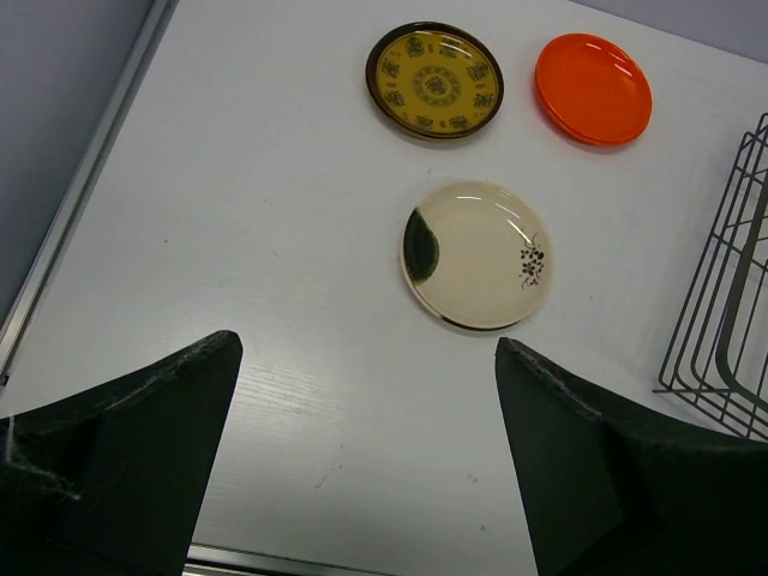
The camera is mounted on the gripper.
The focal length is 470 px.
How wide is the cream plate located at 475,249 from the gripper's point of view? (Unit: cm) 14.9 cm.
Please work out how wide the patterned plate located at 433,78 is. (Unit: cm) 14.8 cm.
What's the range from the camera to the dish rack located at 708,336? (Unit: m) 0.484 m.
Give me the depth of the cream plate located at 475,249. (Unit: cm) 46.4 cm.
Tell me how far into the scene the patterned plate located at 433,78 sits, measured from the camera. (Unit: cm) 51.7 cm.
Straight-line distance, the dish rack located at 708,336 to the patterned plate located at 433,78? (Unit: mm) 405 mm.
